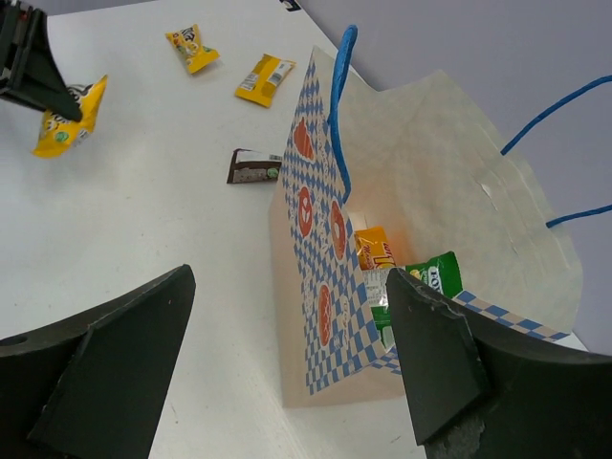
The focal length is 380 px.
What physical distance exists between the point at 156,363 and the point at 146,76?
0.686 metres

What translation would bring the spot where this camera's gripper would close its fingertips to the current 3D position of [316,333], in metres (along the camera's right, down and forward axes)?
(0.016, 0.069, 0.179)

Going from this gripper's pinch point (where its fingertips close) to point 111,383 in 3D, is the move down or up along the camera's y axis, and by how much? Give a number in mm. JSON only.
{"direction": "down", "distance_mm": 18}

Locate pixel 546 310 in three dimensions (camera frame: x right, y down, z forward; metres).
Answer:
(0.186, 0.058, 0.287)

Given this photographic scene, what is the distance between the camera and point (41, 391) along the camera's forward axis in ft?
0.209

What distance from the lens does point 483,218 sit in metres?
0.373

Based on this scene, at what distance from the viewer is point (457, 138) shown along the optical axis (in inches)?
14.61

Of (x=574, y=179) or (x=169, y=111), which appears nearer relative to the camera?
(x=574, y=179)

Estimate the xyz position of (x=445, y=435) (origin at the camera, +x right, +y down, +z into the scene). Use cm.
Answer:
(3.4, 4.9, 9.0)

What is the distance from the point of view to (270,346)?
0.477 m

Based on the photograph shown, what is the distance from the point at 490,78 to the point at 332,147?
1.286 ft

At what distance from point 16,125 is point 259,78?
0.397m

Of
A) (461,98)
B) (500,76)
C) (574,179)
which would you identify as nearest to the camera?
(461,98)

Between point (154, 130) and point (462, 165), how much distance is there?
0.480m

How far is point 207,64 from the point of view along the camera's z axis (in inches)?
26.51

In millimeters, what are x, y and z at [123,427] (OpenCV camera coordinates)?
(-46, 48, 93)

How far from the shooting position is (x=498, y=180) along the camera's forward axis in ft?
1.137

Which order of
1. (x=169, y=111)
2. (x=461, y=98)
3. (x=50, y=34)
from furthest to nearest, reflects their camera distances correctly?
(x=50, y=34), (x=169, y=111), (x=461, y=98)

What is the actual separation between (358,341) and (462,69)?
507 mm

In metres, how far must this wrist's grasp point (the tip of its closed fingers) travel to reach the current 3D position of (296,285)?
0.256

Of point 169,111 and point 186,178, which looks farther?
point 169,111

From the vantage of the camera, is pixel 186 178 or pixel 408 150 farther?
pixel 186 178

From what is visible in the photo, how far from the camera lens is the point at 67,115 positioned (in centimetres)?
46.0

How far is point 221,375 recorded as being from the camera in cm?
45.1

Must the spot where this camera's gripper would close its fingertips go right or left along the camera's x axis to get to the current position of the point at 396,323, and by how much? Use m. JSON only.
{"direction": "right", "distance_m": 0.039}

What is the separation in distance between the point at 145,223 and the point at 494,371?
0.534 meters

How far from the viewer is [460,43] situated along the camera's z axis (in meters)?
0.557
